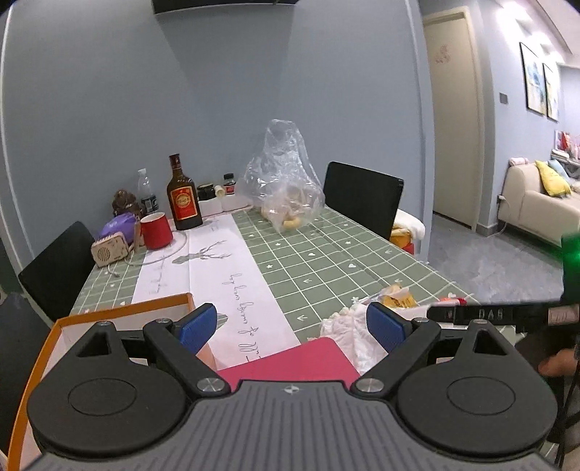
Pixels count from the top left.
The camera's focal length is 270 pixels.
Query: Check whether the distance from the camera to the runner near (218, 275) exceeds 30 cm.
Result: Yes
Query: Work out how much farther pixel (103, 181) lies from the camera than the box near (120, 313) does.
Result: That's about 54.7 cm.
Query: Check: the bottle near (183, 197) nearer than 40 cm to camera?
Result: No
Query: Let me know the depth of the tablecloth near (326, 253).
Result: Close to 60.6 cm.
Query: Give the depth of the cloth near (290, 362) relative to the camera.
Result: It's roughly 20.2 cm from the lens.
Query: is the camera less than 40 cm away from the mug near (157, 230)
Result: No
